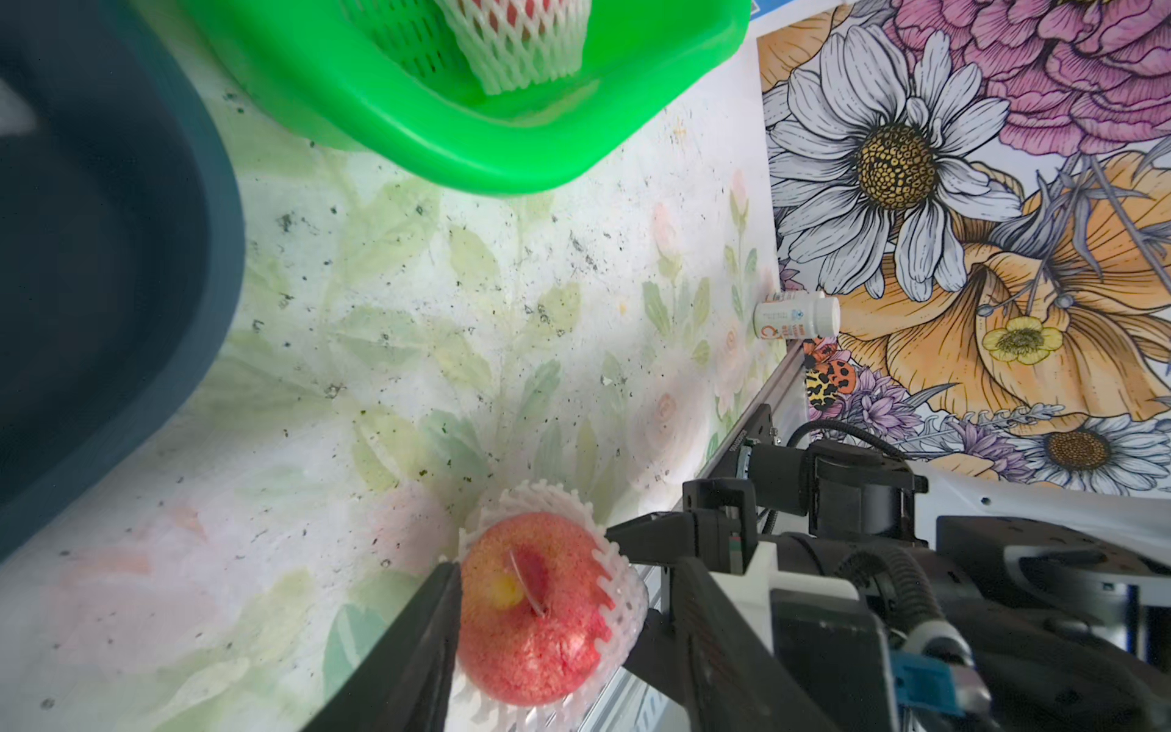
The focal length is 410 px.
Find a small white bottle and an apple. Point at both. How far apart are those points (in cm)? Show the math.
Small white bottle: pixel (794, 316), depth ≈ 46.1 cm
Apple: pixel (534, 598), depth ≈ 14.1 cm
Offset in the image plane ≈ 28.9 cm
Depth offset = 46.1 − 14.1 = 32.0 cm
Total distance = √(offset in the image plane² + depth offset²) = √(28.9² + 32.0²) = 43.1 cm
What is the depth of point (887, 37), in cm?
49.4
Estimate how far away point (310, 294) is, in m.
0.15
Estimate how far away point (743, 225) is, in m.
0.47
